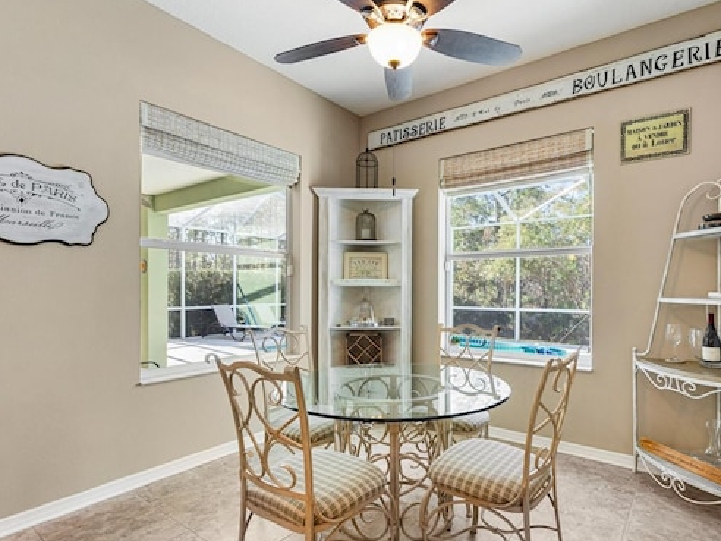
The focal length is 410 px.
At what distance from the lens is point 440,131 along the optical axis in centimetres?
356

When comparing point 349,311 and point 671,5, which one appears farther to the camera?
point 349,311

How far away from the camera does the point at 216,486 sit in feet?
8.33

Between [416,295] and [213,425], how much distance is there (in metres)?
1.92

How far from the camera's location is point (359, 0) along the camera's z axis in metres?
1.76

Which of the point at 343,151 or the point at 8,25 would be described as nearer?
the point at 8,25

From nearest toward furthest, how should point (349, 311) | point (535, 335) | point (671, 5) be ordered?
point (671, 5), point (535, 335), point (349, 311)

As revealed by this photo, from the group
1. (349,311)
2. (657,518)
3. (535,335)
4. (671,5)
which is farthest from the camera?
(349,311)

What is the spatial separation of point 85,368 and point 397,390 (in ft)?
5.72

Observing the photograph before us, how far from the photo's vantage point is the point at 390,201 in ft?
12.4

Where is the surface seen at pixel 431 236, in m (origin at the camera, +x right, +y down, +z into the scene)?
(0.65, -0.30, 3.62)

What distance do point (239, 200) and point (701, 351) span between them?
3.35 meters

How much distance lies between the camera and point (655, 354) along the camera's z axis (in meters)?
2.47

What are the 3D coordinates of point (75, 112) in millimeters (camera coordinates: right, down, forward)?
(-1530, -854, 2419)

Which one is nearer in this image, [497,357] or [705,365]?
[705,365]

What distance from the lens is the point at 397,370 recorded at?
97.8 inches

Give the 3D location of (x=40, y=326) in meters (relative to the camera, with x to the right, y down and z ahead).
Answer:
(-1.63, 0.29, 2.26)

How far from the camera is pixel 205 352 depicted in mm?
3088

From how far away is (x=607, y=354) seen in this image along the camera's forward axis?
266 centimetres

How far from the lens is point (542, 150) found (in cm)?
298

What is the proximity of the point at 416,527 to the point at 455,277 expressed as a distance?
2.12 metres

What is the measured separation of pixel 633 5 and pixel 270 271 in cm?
314

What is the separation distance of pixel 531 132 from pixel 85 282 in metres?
3.09
